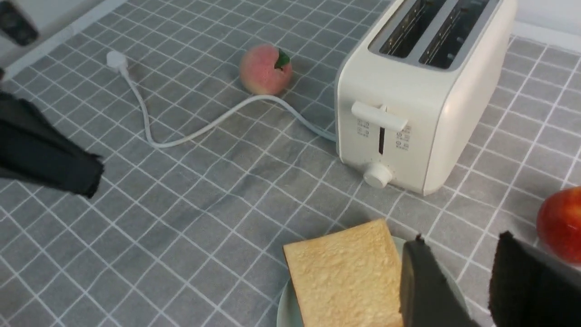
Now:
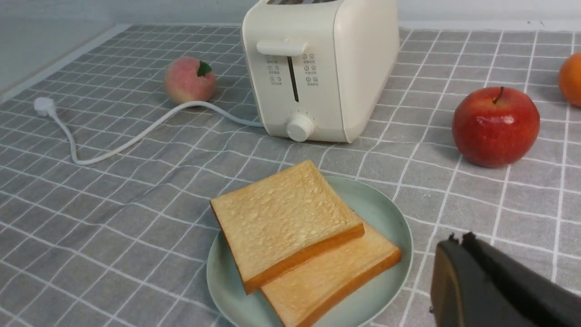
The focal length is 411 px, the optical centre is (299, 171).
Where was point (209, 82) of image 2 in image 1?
[285, 76]
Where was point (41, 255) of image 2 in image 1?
[124, 252]
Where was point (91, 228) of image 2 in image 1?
[168, 232]
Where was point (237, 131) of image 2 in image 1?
[309, 144]
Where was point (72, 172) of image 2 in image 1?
[147, 153]
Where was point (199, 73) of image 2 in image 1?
[276, 66]
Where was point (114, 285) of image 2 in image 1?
[191, 304]
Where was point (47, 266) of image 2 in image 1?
[131, 268]
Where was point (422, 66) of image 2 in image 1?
[518, 95]
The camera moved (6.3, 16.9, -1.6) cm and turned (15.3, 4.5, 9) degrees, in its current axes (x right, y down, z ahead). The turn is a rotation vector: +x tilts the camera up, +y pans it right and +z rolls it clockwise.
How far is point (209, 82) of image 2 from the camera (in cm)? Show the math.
In image 1: (285, 76)
Lens distortion: small
With the camera's turn undone = (285, 76) rotated by (-15.3, -4.5, -9) degrees = (247, 193)
Disparity in y = 193 - 82 = 111 px
Pixels from centre = 193 - 171 = 22 px
Depth = (focal length · move down - pixels from centre · move ahead) / disparity = (411 · 16.9 - 22 · (-1.6)) / 111 = (6945.9 - (-35.2)) / 111 = 6981.1 / 111 = 62.9 cm
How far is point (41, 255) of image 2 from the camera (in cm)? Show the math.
In image 1: (124, 252)
Lens distortion: small
With the camera's turn undone = (124, 252) rotated by (-15.3, -4.5, -9) degrees = (89, 416)
Disparity in y = 416 - 255 = 161 px
Pixels from centre = 416 - 171 = 245 px
Depth = (focal length · move down - pixels from centre · move ahead) / disparity = (411 · 16.9 - 245 · (-1.6)) / 161 = (6945.9 - (-392)) / 161 = 7337.9 / 161 = 45.6 cm
